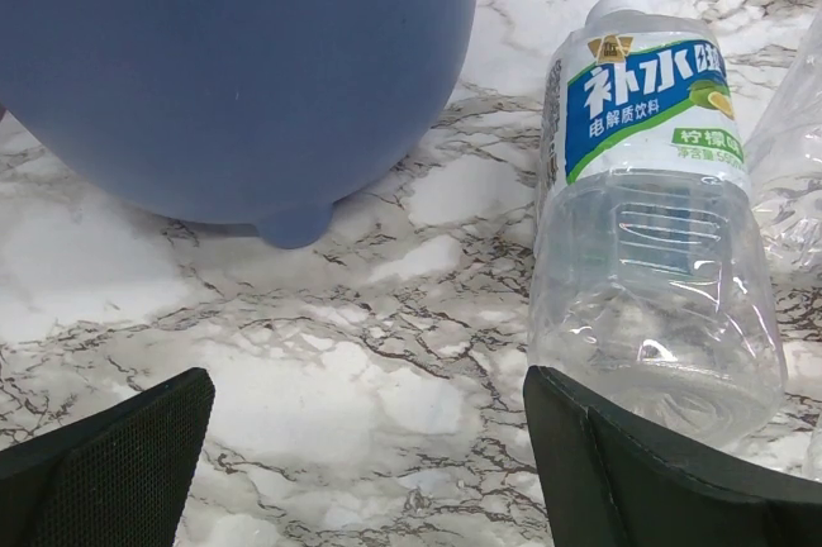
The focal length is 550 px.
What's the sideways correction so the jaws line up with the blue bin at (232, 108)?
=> left by 4.2 centimetres
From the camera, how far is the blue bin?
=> 17.1 centimetres
